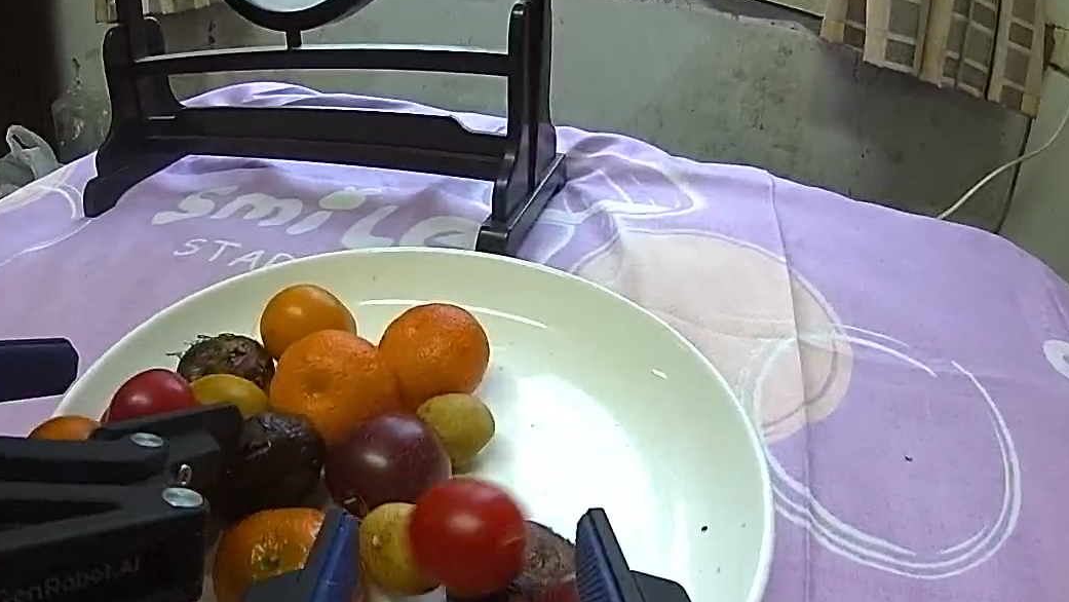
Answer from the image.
If you set aside whichever of the red tomato at (467, 530) and the small orange at (433, 345) is farther from the camera, is the small orange at (433, 345) what remains?
=> no
If you slide a sheet of paper down over the printed photo from its top edge, which of the small orange at (433, 345) or the red tomato at (467, 530) gets hidden first?
=> the small orange
With pixel rows counted downward from the top edge, which has the larger row number, the small orange at (433, 345) or the red tomato at (467, 530)?
=> the red tomato
Suppose a person claims the small orange at (433, 345) is farther from the lens than the red tomato at (467, 530). Is that person wrong or right?
=> right
